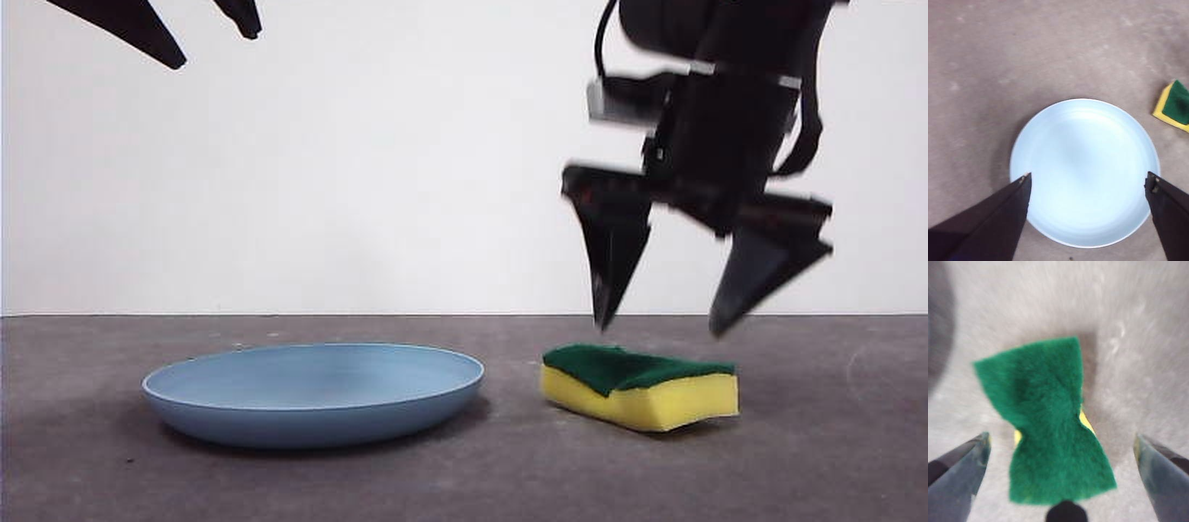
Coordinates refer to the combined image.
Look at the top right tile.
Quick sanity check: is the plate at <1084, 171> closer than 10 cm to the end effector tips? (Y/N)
N
